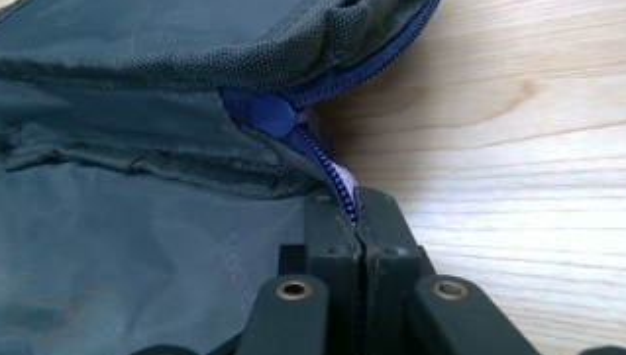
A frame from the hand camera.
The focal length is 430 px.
Taking depth into account, the spot at pixel (530, 242) and the spot at pixel (487, 128) are 3.8 cm apart.
Of the spot at pixel (487, 128) and the spot at pixel (354, 44), the more remote from the camera is the spot at pixel (487, 128).
Comparing how far the spot at pixel (530, 242) and the spot at pixel (468, 48) are from the camera, the farther is the spot at pixel (468, 48).
Comparing the spot at pixel (336, 73) and the spot at pixel (458, 112), the more distant object is the spot at pixel (458, 112).
Looking through the camera, the spot at pixel (59, 255) is about 16.9 cm away.
The actual distance between the spot at pixel (59, 255) and the spot at pixel (354, 44) is close to 14.7 cm.
The distance separating the spot at pixel (468, 48) and the spot at pixel (458, 112) is roughly 2.5 cm.
